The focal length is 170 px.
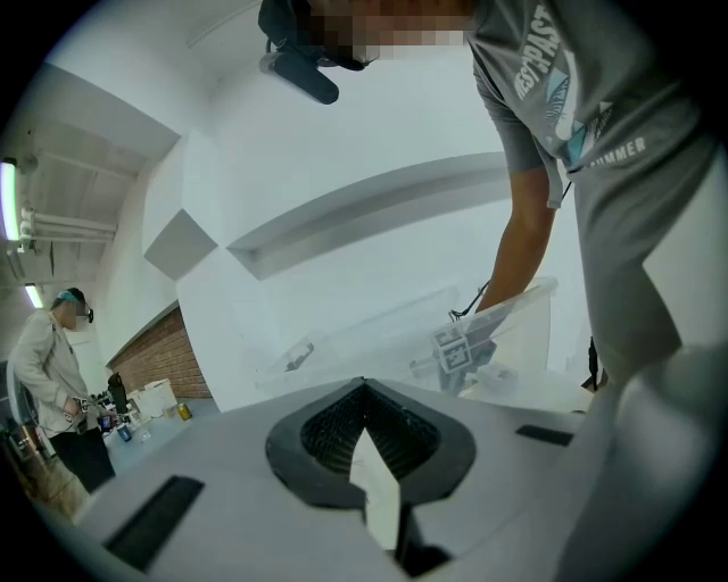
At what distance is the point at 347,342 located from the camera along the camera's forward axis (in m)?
0.705

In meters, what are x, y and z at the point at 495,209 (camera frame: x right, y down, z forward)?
(0.592, -0.378, 0.620)

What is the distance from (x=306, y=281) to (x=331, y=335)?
0.845 feet

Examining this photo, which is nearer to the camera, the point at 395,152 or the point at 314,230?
the point at 395,152

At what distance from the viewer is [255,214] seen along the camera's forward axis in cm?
53.9

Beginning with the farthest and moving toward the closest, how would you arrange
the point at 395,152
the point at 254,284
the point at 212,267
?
1. the point at 254,284
2. the point at 212,267
3. the point at 395,152

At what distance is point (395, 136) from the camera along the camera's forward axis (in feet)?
1.523

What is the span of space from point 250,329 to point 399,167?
2.595 ft

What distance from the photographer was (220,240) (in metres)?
0.542

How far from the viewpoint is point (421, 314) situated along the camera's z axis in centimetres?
67.5

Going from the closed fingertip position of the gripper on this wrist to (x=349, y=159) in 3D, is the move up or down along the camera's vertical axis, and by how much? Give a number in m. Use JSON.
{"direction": "up", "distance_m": 0.501}

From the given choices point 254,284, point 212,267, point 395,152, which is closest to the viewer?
point 395,152

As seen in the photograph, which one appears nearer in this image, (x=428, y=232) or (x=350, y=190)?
(x=350, y=190)

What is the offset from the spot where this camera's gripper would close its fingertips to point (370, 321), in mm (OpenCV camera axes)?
(17, 62, 587)

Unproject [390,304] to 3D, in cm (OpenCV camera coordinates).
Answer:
(10.8, 4.5, 69.5)

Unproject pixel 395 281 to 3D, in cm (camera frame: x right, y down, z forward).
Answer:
(12.5, -4.8, 68.3)

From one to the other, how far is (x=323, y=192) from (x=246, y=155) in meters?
0.438

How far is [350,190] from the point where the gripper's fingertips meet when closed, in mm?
603

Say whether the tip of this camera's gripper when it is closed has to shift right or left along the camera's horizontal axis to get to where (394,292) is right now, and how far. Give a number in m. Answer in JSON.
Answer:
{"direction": "right", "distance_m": 0.113}

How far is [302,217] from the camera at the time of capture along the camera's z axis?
2.023 feet

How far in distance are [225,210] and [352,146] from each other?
1.842 ft

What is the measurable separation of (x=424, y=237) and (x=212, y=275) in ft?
2.860

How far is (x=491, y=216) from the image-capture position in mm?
625

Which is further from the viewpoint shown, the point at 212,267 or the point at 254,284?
the point at 254,284

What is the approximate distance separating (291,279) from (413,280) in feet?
1.694

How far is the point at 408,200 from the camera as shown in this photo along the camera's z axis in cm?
65.0

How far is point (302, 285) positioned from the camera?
71.4 centimetres
